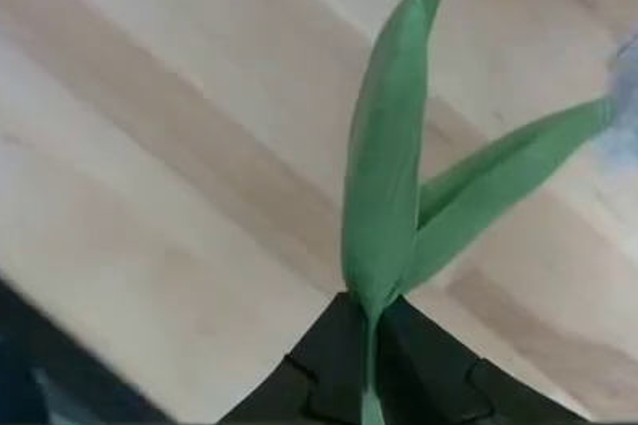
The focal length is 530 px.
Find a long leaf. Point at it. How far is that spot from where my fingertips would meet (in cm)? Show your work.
Where the fingertips would meet: at (380, 319), depth ≈ 10.9 cm
Long leaf: at (467, 196), depth ≈ 12.3 cm
Forward = object depth − fingertip depth = 12.3 − 10.9 = 1.4 cm
Right of the fingertips ≈ 2.2 cm
Down from the fingertips ≈ -2.6 cm
Straight-line distance = √(forward² + right² + down²) = √(1.4² + 2.2² + (-2.6)²) = 3.7 cm
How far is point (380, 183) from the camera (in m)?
0.106
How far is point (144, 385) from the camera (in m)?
0.190
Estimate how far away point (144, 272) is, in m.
0.181
